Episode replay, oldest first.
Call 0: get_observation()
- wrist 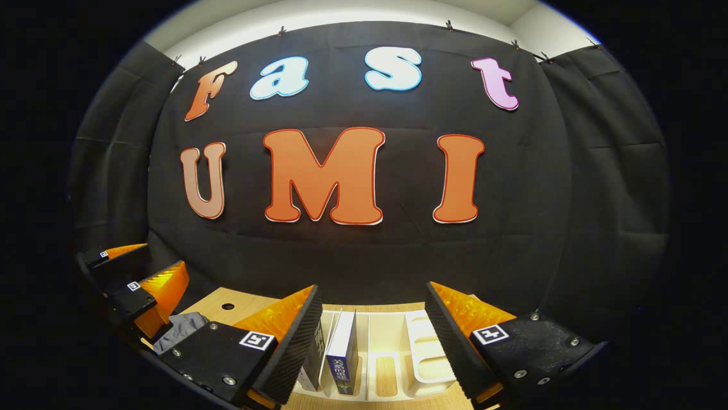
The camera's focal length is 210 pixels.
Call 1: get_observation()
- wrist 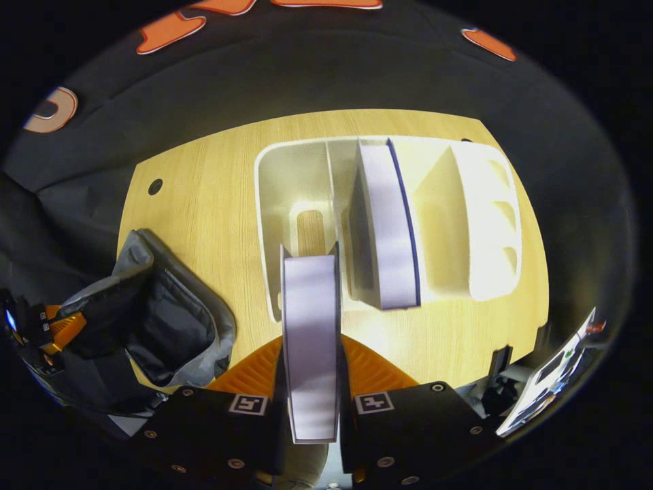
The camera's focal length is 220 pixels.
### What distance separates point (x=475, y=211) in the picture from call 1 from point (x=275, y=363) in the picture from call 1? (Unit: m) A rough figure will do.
0.28 m

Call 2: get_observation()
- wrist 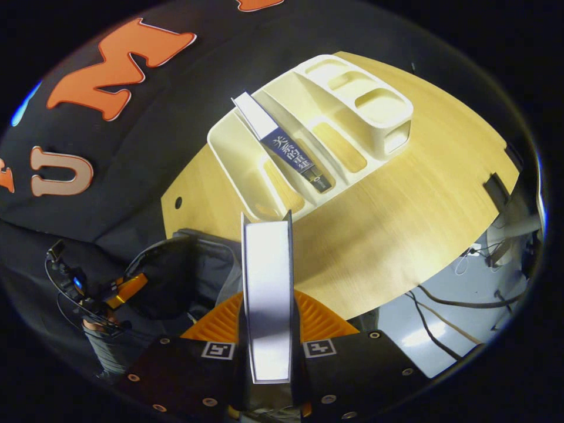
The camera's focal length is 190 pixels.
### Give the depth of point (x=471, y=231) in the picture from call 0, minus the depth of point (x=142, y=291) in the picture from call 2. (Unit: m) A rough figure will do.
0.29 m

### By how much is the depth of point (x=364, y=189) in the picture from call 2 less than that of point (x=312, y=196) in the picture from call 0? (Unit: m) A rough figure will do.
0.23 m

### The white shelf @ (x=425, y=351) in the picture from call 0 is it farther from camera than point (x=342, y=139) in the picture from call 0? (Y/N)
N

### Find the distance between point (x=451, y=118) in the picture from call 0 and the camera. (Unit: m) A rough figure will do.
0.53 m

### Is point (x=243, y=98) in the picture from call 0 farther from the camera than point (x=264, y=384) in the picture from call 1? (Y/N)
Y

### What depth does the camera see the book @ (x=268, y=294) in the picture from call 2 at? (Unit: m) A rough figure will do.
0.11 m

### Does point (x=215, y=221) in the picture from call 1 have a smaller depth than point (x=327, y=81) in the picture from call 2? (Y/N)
N

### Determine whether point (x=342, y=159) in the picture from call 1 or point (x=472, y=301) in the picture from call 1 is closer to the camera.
point (x=342, y=159) in the picture from call 1

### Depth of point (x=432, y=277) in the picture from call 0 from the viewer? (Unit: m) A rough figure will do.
0.64 m

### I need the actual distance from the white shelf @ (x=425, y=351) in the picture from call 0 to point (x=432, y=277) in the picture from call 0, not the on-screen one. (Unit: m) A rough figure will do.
0.39 m

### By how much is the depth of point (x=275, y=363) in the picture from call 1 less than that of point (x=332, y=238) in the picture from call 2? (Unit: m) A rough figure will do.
0.26 m

